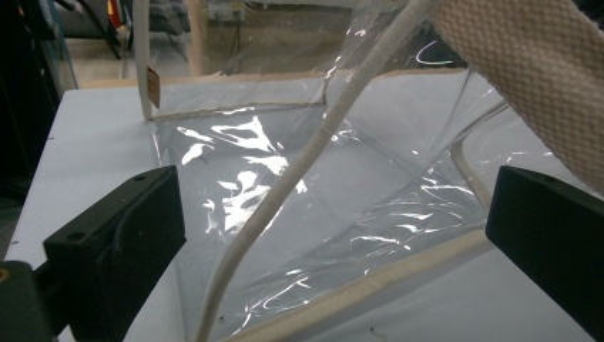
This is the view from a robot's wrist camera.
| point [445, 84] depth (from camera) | 55 centimeters |
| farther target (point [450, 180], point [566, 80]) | Point [450, 180] |
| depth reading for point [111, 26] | 250 centimeters |
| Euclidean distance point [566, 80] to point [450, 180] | 20 centimeters |
